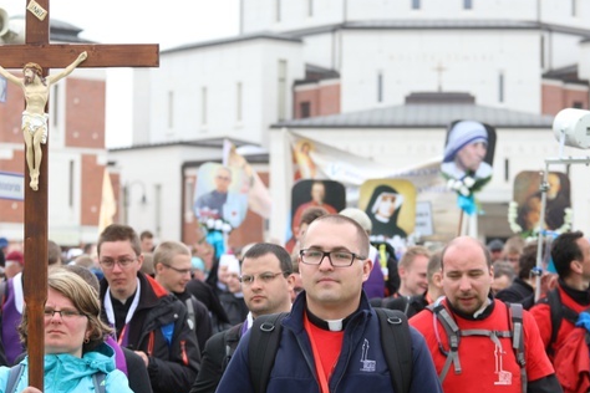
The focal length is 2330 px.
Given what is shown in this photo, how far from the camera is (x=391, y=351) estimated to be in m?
7.27

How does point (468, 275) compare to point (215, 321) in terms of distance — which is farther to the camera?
point (215, 321)

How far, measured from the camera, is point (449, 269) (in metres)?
10.2

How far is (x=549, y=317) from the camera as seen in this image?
12903 mm

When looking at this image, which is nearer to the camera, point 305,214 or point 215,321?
point 305,214

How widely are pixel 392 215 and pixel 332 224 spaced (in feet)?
76.9

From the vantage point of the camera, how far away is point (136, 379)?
910cm

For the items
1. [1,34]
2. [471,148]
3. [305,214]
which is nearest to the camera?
[1,34]

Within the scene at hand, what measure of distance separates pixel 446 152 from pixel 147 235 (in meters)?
6.26

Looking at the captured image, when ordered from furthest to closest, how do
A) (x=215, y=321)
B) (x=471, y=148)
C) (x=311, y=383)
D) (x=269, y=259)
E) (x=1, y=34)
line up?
1. (x=471, y=148)
2. (x=215, y=321)
3. (x=269, y=259)
4. (x=1, y=34)
5. (x=311, y=383)

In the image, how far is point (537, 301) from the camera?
15.0 metres

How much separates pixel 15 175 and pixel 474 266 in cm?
1439

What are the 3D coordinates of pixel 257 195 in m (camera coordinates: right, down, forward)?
(-0.76, -0.01, 46.44)

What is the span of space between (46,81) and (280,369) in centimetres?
175

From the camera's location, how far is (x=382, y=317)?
741 cm

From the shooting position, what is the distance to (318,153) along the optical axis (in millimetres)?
38773

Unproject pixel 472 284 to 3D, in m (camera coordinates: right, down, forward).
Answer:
(0.77, 0.38, 10.05)

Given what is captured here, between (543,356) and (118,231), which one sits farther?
(118,231)

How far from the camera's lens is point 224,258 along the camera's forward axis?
897 inches

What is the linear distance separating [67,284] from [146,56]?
3.00 ft

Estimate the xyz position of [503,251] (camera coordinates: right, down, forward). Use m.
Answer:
(2.48, 0.66, 27.68)

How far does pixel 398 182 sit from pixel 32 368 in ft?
77.3

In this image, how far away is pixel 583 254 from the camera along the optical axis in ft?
42.7
